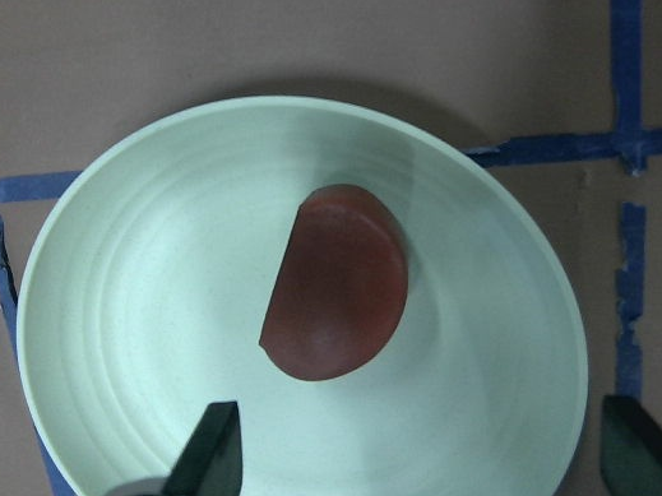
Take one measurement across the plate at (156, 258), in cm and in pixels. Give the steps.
Actual span ≈ 18.8 cm
Edges: (21, 302), (574, 302)
Span in pixels = 574 − 21 = 553 px
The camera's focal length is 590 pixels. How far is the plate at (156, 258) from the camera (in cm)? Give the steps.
Distance from the camera = focal length × actual span / span in pixels = 590 × 18.8 / 553 = 20.1 cm
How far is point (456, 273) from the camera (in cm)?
21.3
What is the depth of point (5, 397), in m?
0.251
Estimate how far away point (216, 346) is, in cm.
23.0
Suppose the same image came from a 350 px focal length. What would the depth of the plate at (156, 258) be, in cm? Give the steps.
Distance from the camera = focal length × actual span / span in pixels = 350 × 18.8 / 553 = 11.9 cm
